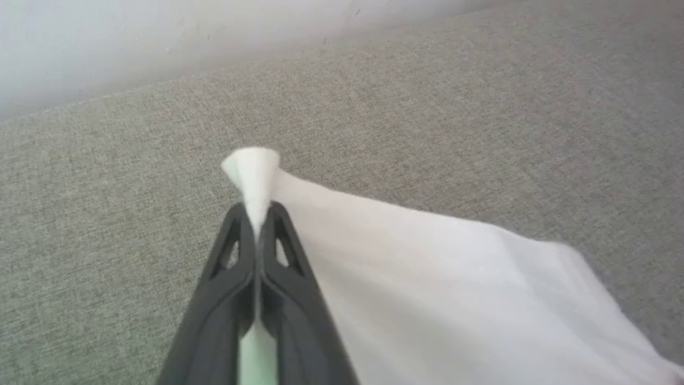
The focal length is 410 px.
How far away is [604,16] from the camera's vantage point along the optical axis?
12.80 inches

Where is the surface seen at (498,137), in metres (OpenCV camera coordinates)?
(0.078, -0.029, 0.222)

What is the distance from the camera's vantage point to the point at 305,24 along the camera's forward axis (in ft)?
1.115

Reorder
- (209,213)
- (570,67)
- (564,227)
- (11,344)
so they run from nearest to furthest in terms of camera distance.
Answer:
(11,344) → (209,213) → (564,227) → (570,67)

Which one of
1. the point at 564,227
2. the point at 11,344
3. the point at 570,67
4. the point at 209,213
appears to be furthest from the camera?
the point at 570,67

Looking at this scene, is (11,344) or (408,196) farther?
(408,196)

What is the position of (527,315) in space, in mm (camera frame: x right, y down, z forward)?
(72, 48, 179)

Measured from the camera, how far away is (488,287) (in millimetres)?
180

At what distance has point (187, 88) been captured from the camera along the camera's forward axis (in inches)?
8.12

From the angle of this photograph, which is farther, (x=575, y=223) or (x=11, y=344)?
(x=575, y=223)

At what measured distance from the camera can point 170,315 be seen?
143mm

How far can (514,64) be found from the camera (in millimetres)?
262

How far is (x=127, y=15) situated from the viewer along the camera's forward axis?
260 mm

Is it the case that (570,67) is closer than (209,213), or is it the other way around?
(209,213)

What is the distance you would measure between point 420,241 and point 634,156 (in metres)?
0.135

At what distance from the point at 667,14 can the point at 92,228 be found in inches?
17.17

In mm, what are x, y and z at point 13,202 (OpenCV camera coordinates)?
(-137, 5, 152)

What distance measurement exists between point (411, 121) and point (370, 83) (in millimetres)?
33

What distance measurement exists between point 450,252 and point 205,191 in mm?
106

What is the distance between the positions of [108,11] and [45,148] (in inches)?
5.41

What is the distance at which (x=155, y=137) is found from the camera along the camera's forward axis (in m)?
0.183

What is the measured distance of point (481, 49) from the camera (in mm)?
266
